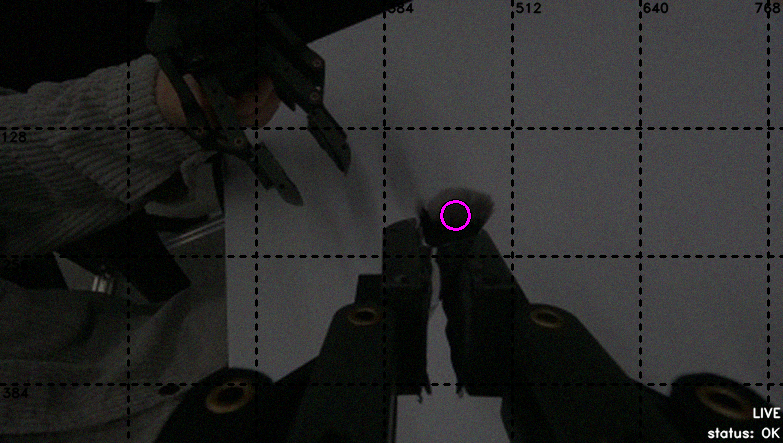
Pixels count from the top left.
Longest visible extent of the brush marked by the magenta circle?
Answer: 17 mm.
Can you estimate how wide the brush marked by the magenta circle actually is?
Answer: 12 mm.
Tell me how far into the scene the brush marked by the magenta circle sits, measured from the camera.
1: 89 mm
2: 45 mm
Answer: 1: 89 mm
